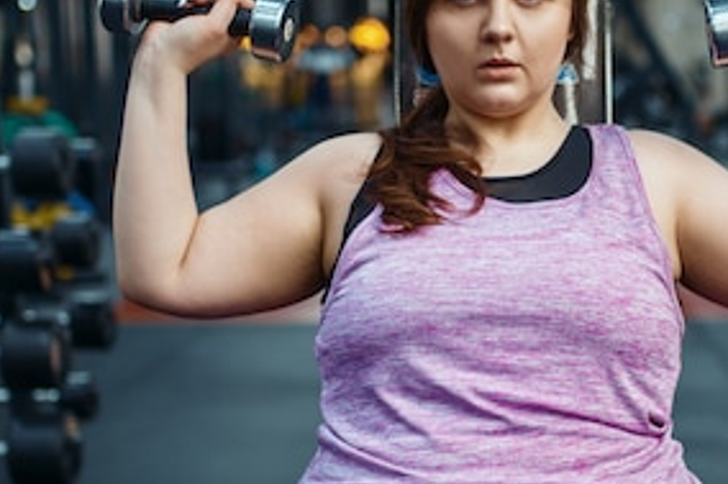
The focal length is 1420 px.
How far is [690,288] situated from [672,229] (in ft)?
0.30

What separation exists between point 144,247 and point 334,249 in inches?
6.7

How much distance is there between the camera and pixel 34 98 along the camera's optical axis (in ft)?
22.6

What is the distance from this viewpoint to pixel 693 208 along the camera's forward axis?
1266mm

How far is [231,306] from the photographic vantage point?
133cm

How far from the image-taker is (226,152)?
1011 cm

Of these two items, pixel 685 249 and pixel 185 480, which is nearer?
pixel 685 249

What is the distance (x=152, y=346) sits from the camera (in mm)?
4906

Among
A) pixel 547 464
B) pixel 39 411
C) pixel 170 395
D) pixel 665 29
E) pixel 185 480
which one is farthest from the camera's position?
pixel 665 29

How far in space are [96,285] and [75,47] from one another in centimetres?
540

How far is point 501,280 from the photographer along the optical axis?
1150mm

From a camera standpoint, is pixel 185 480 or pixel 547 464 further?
pixel 185 480

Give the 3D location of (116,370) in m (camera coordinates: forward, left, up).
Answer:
(4.53, 0.78, -0.41)

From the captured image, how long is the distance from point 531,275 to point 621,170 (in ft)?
0.56

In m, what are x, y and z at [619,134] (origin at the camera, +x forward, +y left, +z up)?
(1.32, -0.24, 0.10)

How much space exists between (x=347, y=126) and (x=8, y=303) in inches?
446

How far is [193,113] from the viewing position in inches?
381

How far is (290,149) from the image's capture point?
13434 mm

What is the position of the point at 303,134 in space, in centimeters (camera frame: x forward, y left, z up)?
(1362, 56, 101)

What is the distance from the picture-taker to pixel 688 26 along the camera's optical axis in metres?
17.7

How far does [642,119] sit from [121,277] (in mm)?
9418

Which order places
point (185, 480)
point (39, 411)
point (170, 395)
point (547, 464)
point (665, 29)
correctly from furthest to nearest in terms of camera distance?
point (665, 29) → point (170, 395) → point (185, 480) → point (39, 411) → point (547, 464)

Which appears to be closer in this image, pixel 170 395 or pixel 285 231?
pixel 285 231
